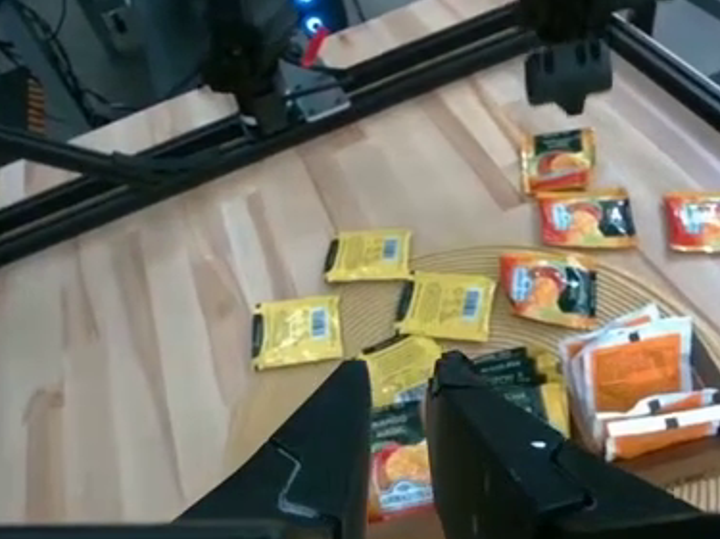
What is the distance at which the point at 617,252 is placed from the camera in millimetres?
508

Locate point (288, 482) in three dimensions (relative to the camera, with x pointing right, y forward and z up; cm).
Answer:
(-0.7, 6.4, -2.2)

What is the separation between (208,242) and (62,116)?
4.117ft

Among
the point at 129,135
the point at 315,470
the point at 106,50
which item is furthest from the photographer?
the point at 106,50

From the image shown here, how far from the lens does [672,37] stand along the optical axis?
2.04 m

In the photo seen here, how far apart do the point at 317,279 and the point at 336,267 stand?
2.2 cm

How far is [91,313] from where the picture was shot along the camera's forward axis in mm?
587

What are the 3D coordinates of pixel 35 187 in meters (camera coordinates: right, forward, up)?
(-0.380, 0.725, 0.096)

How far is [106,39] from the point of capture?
255.8 cm

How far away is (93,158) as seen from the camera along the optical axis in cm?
62.0

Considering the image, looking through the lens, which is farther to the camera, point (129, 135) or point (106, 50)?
point (106, 50)

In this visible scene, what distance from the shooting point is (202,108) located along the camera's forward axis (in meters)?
0.76

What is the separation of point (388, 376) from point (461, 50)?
16.07 inches

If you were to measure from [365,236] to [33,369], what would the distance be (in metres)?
0.32

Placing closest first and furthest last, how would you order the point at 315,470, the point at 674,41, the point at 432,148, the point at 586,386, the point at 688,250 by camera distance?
the point at 315,470 < the point at 586,386 < the point at 688,250 < the point at 432,148 < the point at 674,41

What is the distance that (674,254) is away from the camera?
1.626ft

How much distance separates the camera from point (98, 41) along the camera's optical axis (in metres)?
2.56

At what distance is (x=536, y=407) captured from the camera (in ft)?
1.21

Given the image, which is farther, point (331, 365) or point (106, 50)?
point (106, 50)

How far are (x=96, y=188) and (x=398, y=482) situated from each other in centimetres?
48.8

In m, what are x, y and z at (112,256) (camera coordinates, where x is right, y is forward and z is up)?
(-0.252, 0.633, 0.013)

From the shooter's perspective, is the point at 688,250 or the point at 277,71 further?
the point at 277,71

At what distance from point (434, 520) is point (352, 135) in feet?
1.40
